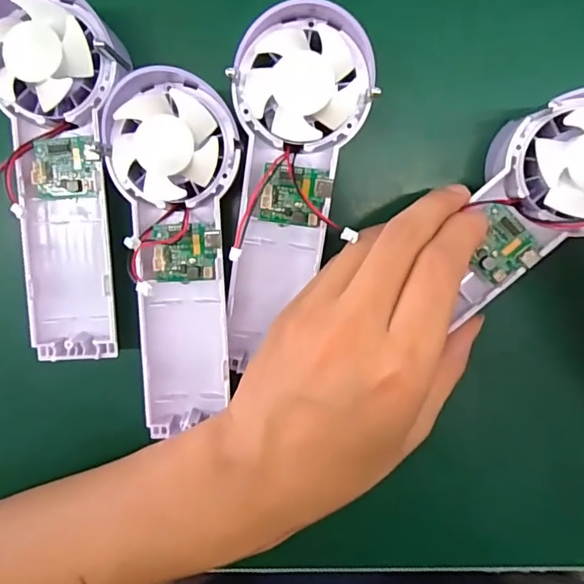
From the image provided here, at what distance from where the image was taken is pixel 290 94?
212mm

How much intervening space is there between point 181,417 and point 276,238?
0.341 feet

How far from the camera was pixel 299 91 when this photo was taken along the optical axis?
0.211m

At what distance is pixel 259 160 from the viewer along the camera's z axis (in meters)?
0.237

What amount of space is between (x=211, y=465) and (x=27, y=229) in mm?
141

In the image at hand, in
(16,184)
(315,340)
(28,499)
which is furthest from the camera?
(28,499)

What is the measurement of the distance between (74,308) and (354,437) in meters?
0.151

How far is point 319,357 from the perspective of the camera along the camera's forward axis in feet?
0.666

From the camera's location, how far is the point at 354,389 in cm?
19.8

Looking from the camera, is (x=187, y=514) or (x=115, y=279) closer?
(x=187, y=514)

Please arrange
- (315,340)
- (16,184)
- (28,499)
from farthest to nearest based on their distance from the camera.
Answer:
(28,499) → (16,184) → (315,340)

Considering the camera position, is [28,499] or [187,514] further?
[28,499]

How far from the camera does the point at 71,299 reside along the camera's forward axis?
0.253 m

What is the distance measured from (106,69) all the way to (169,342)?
13.7 cm

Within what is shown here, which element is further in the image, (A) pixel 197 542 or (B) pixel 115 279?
(B) pixel 115 279

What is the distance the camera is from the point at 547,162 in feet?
0.724

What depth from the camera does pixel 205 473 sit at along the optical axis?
22.1 centimetres

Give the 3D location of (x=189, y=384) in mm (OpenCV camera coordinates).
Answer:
(-54, 47, 268)

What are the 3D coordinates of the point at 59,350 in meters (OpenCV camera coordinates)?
(-0.115, 0.028, 0.248)

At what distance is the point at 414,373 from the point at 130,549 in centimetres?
14.1

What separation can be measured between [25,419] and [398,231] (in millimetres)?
533

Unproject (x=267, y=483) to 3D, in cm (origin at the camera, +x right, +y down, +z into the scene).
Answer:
(-1.1, 7.7, 21.7)

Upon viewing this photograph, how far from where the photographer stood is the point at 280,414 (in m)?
0.212
